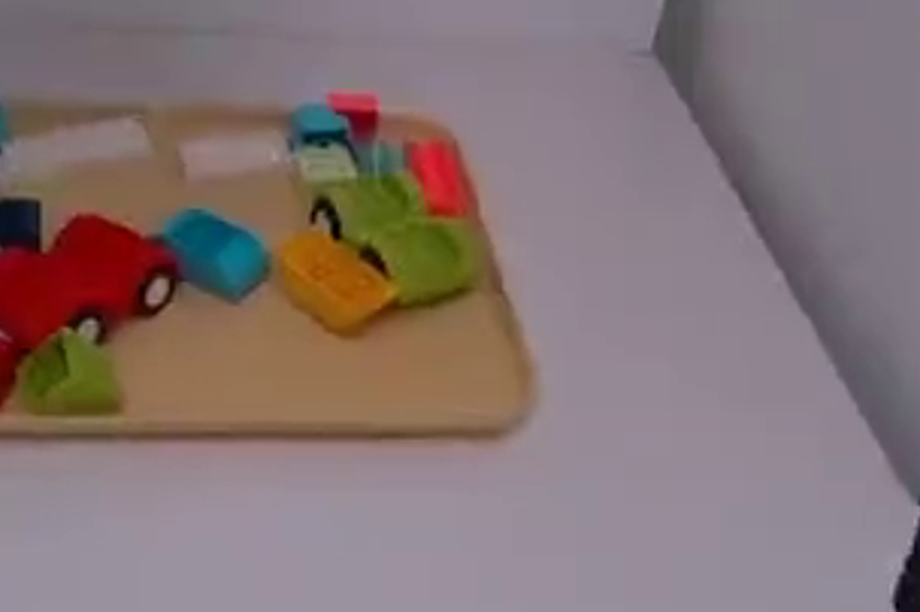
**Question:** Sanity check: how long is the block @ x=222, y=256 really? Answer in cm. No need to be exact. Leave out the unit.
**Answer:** 6

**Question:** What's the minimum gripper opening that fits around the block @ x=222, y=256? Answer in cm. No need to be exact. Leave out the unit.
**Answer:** 4

